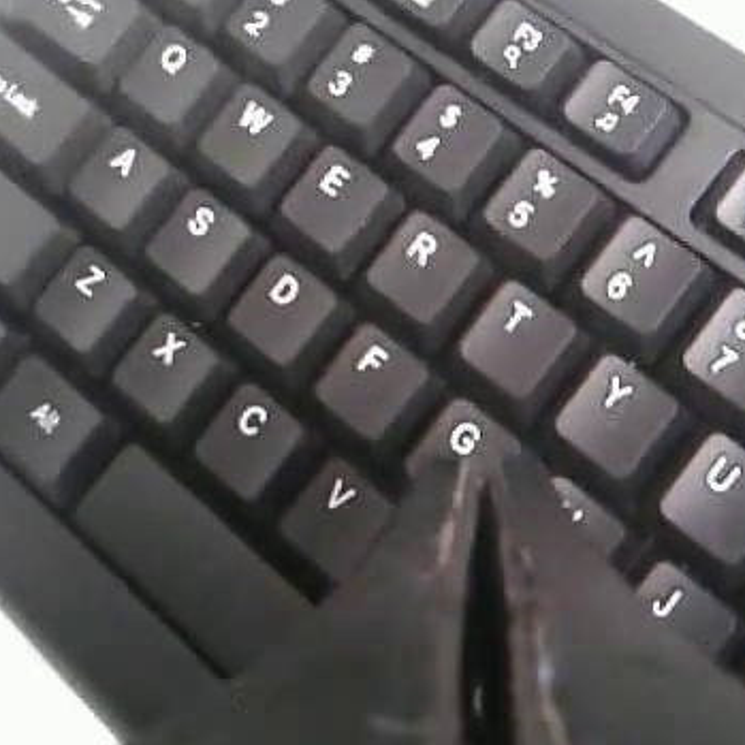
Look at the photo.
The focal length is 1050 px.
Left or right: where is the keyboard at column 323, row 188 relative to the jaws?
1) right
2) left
2
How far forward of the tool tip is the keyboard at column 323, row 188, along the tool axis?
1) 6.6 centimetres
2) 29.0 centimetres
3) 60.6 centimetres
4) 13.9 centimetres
1
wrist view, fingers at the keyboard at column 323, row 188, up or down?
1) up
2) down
1
